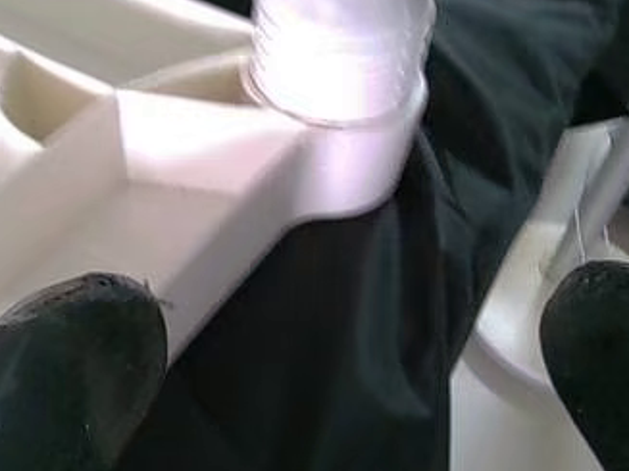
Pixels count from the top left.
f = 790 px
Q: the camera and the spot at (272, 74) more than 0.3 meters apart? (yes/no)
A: no
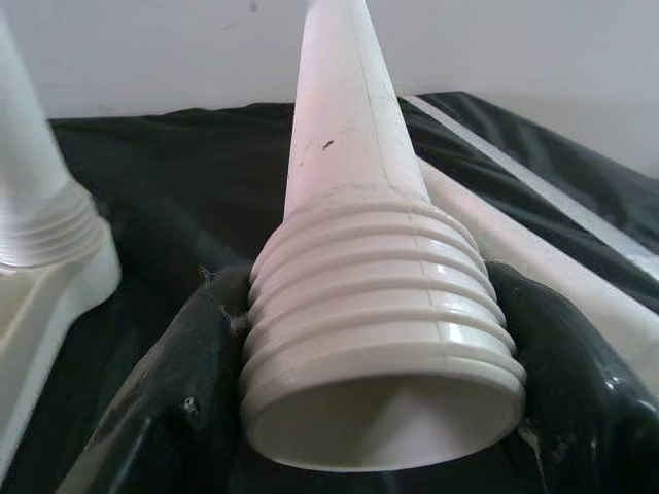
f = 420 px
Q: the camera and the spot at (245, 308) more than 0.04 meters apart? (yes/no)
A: yes
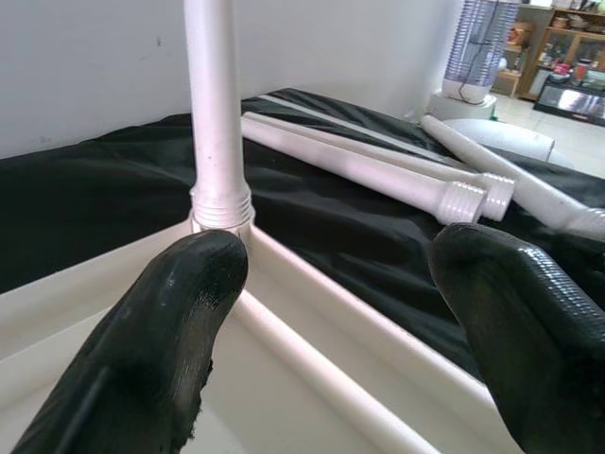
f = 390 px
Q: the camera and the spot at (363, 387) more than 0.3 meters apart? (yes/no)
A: no
